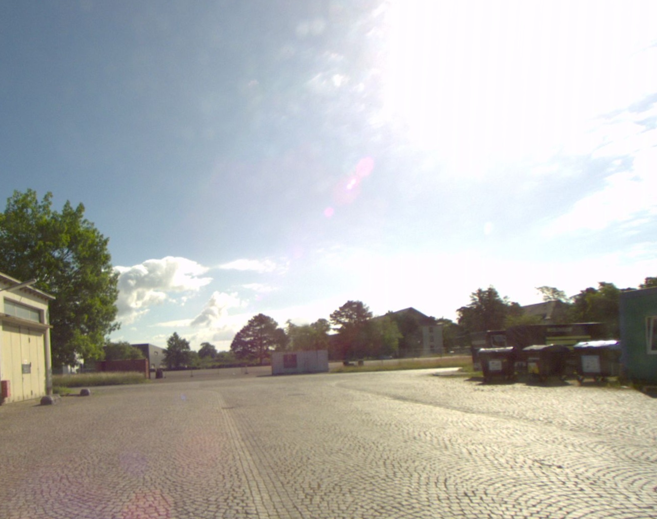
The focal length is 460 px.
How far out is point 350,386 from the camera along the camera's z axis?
79.0 feet

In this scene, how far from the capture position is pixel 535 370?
20358mm

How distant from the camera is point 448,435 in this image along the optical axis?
9138mm

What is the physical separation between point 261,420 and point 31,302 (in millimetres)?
15588

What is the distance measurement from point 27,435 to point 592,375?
18957 millimetres

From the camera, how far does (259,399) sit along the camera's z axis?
710 inches

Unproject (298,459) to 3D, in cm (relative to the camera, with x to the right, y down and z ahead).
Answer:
(-46, 320, 719)

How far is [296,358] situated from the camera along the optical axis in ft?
168

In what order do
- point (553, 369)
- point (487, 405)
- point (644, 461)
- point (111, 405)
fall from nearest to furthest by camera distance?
1. point (644, 461)
2. point (487, 405)
3. point (111, 405)
4. point (553, 369)

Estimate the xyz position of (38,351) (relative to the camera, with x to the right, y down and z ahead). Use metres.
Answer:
(-14.96, 4.36, 20.79)

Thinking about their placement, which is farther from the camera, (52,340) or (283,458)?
(52,340)

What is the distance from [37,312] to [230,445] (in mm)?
18868

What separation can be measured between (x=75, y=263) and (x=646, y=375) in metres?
27.2

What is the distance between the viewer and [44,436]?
9.18 metres

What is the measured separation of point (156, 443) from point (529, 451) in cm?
664

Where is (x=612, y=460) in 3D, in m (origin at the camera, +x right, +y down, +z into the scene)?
(3.86, 2.87, 7.24)

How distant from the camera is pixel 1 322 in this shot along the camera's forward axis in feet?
55.1

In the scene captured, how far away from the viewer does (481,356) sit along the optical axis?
22107 millimetres

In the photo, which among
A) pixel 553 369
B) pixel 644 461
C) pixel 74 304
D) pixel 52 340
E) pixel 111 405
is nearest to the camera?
pixel 644 461

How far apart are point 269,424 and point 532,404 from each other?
7.35m

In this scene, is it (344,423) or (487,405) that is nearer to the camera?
(344,423)

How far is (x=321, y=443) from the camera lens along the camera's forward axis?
28.2 feet

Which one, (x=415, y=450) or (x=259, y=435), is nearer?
(x=415, y=450)
